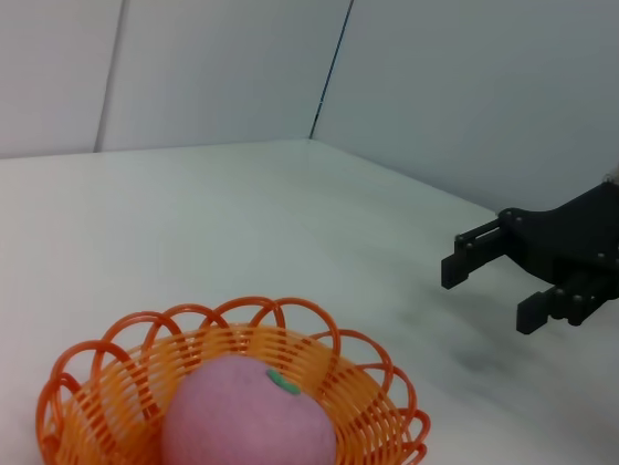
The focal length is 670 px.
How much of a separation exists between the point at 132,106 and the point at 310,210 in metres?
0.182

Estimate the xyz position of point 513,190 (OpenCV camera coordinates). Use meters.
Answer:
(0.244, -0.050, 0.808)

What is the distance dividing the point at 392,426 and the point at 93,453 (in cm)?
12.5

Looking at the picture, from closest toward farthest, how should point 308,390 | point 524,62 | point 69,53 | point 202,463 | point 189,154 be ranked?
point 202,463, point 308,390, point 69,53, point 189,154, point 524,62

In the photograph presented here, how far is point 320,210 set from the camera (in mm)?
620

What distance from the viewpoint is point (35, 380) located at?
28.9 centimetres

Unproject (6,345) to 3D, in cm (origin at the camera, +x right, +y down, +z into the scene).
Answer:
(-13.6, 5.1, 30.5)

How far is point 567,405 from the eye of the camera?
41.0 centimetres

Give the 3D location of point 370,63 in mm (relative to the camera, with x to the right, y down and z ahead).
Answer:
(77, -212, 847)

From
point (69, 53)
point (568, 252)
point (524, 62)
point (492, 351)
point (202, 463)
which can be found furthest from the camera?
point (524, 62)

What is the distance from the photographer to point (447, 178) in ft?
2.754

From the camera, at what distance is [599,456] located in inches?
14.40

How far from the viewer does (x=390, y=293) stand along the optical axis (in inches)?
19.21

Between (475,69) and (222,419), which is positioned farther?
(475,69)

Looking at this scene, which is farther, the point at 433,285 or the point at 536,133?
the point at 536,133

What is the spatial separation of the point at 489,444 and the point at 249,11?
482 millimetres

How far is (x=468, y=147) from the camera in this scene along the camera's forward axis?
32.24 inches

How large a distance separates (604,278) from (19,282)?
0.312 m

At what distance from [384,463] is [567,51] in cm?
61.5

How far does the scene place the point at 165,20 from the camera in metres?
0.582

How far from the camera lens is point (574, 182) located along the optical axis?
0.776 metres

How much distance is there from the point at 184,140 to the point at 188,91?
52 mm

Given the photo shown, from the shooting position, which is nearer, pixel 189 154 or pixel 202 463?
pixel 202 463
